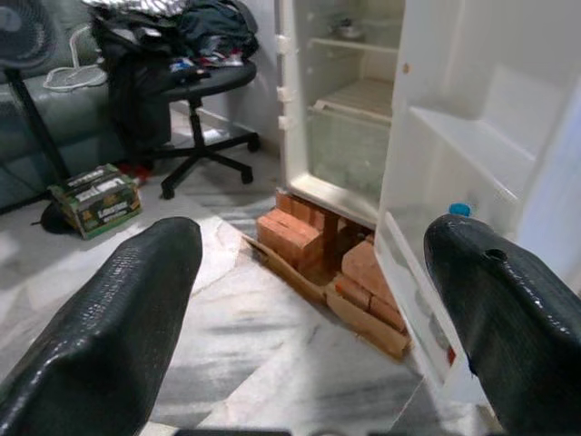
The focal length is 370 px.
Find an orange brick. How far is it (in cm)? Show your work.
Position in the image: (358, 295)
Opposite edges: (336, 281), (370, 303)
Apparent size = √((370 - 336)² + (303 - 281)²) = 40 px
Real size ≈ 10.7 cm
Depth = focal length × real size / apparent size = 370 × 10.7 / 40 = 99.0 cm
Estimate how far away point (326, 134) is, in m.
1.04
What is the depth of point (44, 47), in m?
1.14
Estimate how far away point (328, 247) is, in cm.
115.9
